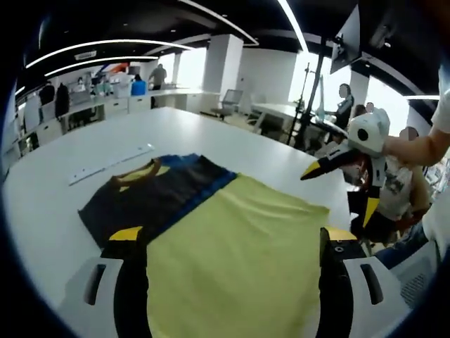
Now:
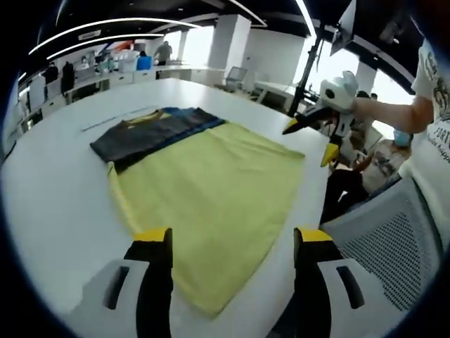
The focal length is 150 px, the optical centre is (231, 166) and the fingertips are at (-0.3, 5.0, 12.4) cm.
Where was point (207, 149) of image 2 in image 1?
[222, 224]
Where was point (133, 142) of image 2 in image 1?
[129, 219]
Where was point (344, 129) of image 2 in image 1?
[380, 177]
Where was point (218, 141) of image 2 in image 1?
[233, 209]
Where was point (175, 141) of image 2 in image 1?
[181, 217]
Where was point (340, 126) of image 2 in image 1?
[375, 173]
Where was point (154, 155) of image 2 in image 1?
[158, 243]
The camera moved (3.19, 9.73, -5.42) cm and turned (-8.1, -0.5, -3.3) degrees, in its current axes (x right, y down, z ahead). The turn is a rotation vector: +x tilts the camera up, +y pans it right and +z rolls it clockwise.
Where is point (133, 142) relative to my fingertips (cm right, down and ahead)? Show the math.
In image 1: (129, 219)
Lens distortion: too large to triangulate
Estimated depth ≈ 25.9 cm
Right of the camera ≈ -20.2 cm
Down from the camera ≈ -4.9 cm
Offset = (right, down, depth) - fingertips = (-20.2, -4.9, 25.9) - (-0.3, 5.0, 12.4) = (-19.9, -9.9, 13.5) cm
Would the fingertips close on that exact spot? no
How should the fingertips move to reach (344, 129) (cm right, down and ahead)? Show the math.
In image 1: (380, 177)
Lens distortion: too large to triangulate
Estimated depth ≈ 21.7 cm
Right of the camera ≈ 21.5 cm
Down from the camera ≈ -7.0 cm
Offset = (right, down, depth) - fingertips = (21.5, -7.0, 21.7) - (-0.3, 5.0, 12.4) = (21.8, -12.0, 9.3) cm
Would the fingertips close on that exact spot? no
